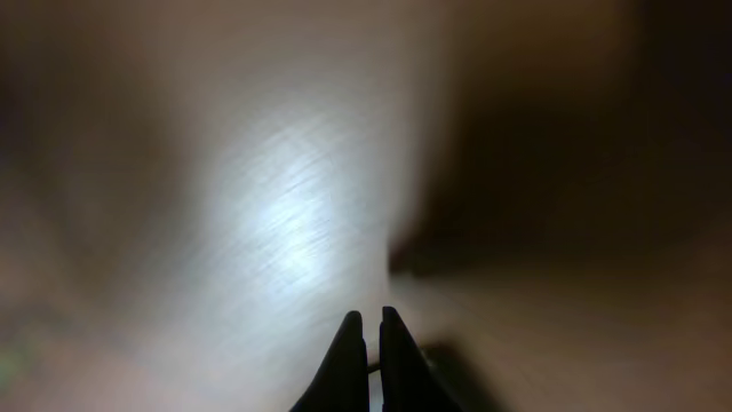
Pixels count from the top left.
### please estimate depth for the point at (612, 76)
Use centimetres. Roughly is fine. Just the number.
8

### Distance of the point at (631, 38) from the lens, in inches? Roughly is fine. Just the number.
3

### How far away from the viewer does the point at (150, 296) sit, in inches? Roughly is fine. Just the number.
5

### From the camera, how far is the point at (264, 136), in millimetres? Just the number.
98

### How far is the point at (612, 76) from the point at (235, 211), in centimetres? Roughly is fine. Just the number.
10

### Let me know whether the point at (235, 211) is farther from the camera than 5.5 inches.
No

